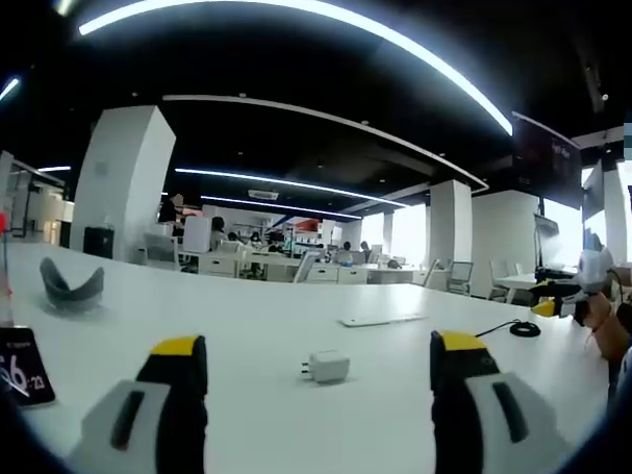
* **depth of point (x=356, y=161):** 13.6 feet
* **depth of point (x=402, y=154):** 11.9 feet
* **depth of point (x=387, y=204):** 18.7 feet
